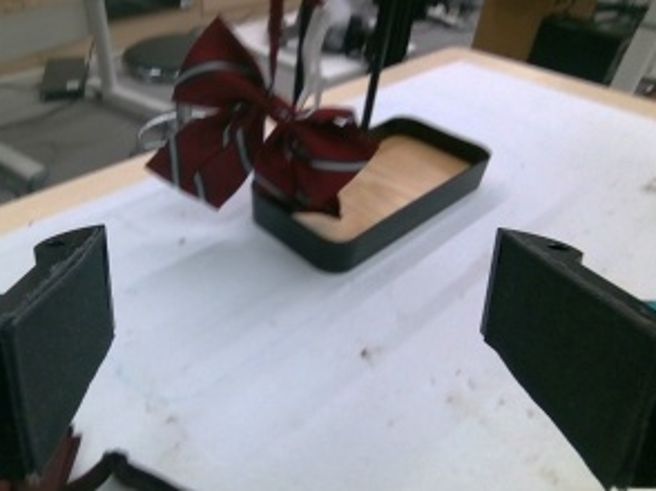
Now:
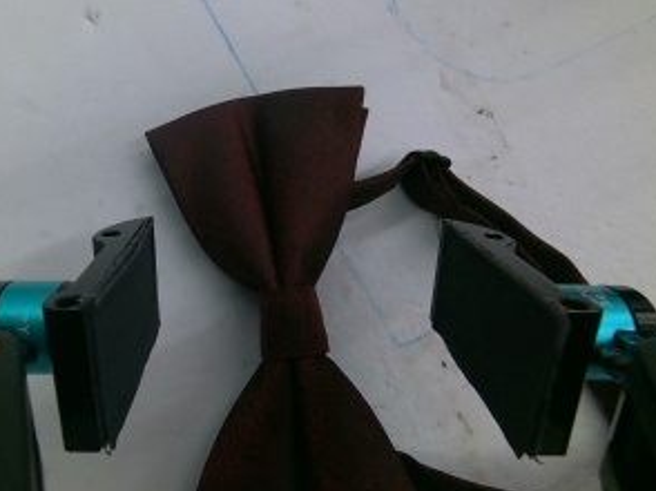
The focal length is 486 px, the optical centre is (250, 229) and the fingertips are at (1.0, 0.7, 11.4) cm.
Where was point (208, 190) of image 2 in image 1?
out of view
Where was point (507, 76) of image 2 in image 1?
[186, 396]
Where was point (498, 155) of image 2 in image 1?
[180, 444]
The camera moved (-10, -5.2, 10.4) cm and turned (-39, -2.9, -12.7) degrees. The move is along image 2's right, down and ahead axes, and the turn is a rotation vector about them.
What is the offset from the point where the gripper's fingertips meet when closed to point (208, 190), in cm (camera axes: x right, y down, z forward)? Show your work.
In image 1: out of view, so can't triangulate
Depth ≈ 10.4 cm
Right of the camera = (x - centre x) · depth / focal length = (208 - 250) · 10.4 / 486 = -0.9 cm
Down from the camera = (y - centre y) · depth / focal length = (190 - 229) · 10.4 / 486 = -0.8 cm
From the fingertips = (right, down, depth) - fingertips = (-0.9, -0.8, 10.4) - (1.0, 0.7, 11.4) = (-1.9, -1.5, -1.0) cm
Would closing now pinch that exact spot? maybe
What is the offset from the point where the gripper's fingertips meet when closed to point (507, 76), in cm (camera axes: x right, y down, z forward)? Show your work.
In image 1: (186, 396)
Lens distortion: small
Without the rotation = (186, 396) rotated by (39, 2.9, 12.7) degrees = (214, 38)
Parallax in x = 214 - 507 = -293 px
Pixels from centre = 214 - 250 = -36 px
Depth = (focal length · move right - pixels from centre · move ahead) / parallax = (486 · (-10) - (-36) · 10.4) / (-293) = (-4860 - (-374.4)) / (-293) = -4485.6 / (-293) = 15.3 cm
Right of the camera = (x - centre x) · depth / focal length = (507 - 250) · 15.3 / 486 = 8.1 cm
Down from the camera = (y - centre y) · depth / focal length = (76 - 229) · 15.3 / 486 = -4.8 cm
From the fingertips = (right, down, depth) - fingertips = (8.1, -4.8, 15.3) - (1.0, 0.7, 11.4) = (7.1, -5.5, 3.9) cm
Would closing now pinch that exact spot? no
